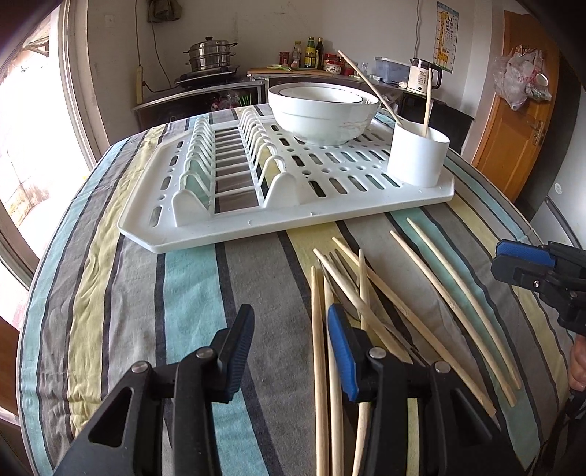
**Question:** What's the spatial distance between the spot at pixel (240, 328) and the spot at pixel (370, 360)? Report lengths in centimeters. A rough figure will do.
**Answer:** around 6 cm

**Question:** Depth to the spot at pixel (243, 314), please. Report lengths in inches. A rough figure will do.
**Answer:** around 4 in

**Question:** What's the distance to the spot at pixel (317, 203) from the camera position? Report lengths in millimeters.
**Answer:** around 196 mm

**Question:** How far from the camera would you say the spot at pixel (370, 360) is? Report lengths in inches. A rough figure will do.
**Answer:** around 3 in

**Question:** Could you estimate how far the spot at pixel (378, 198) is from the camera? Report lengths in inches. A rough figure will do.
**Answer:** around 8 in

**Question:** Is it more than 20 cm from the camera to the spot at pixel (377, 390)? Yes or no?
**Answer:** no

